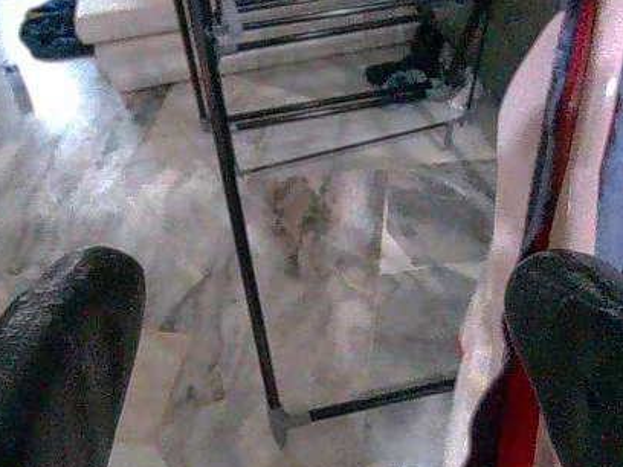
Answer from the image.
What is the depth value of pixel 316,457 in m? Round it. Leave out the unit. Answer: 0.79
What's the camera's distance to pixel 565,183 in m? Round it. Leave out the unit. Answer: 0.14
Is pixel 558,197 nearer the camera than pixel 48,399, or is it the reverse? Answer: pixel 48,399
